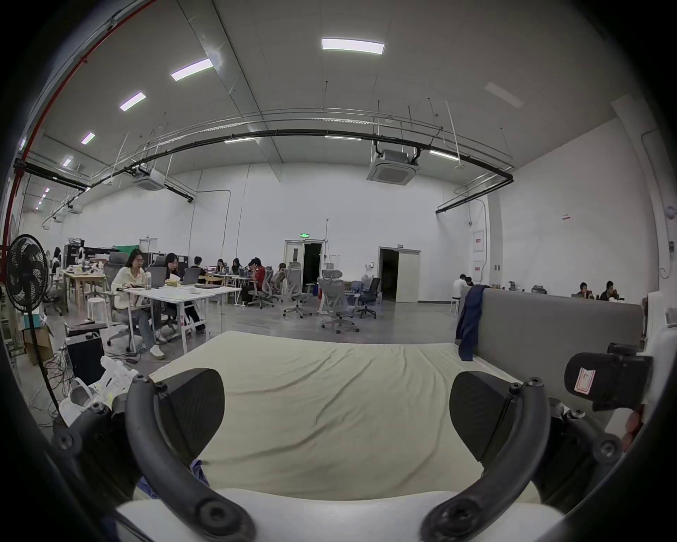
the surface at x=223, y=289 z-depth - 2.08 meters
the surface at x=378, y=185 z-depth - 7.47 meters
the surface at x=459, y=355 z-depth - 1.21 meters
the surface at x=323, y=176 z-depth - 7.41 meters
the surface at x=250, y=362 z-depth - 1.02 meters
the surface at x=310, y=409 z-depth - 0.68 meters
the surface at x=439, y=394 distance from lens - 0.77 meters
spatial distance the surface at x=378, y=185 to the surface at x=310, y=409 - 8.07 meters
